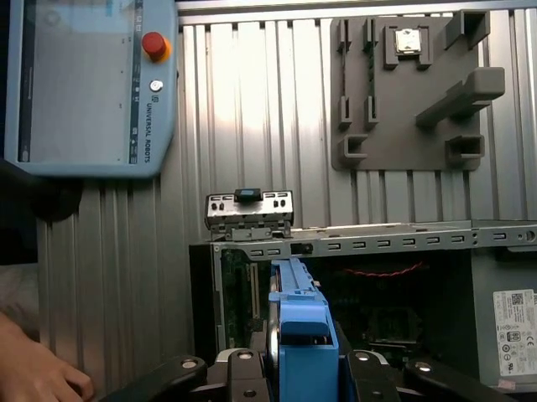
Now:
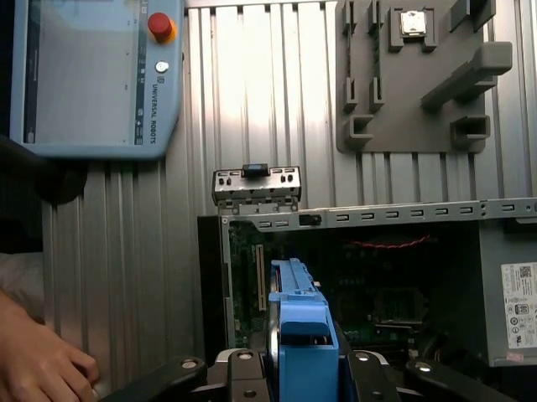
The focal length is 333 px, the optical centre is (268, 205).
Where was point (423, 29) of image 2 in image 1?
[418, 47]
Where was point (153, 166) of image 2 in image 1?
[148, 184]
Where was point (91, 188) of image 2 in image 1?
[86, 207]
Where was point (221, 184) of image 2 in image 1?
[213, 209]
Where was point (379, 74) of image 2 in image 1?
[374, 93]
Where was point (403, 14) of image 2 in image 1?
[397, 32]
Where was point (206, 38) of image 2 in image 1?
[201, 54]
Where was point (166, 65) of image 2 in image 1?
[160, 84]
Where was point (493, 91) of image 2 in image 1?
[488, 108]
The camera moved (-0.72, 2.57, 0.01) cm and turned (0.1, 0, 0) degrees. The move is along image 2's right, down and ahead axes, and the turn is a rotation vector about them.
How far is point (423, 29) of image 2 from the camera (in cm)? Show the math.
Match in image 1: (418, 47)
Lens distortion: small
Without the rotation = (418, 47) rotated by (-0.1, 0, 0) degrees = (418, 48)
Parallax in y = 48 - 29 = 19 px
Pixels from centre = 48 - 205 = -157 px
Depth = (focal length · move down - pixels from centre · move ahead) / parallax = (333 · 2.57 - (-157) · 0.01) / 19 = (855.81 - (-1.57)) / 19 = 857.38 / 19 = 45.1 cm
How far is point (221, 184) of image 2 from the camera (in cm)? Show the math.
Match in image 1: (213, 209)
Lens distortion: small
Without the rotation = (213, 209) rotated by (-0.1, 0, 0) degrees = (213, 210)
Parallax in y = 210 - 184 = 26 px
Pixels from centre = 210 - 205 = 5 px
Depth = (focal length · move down - pixels from centre · move ahead) / parallax = (333 · 2.57 - 5 · 0.01) / 26 = (855.81 - 0.05) / 26 = 855.76 / 26 = 32.9 cm
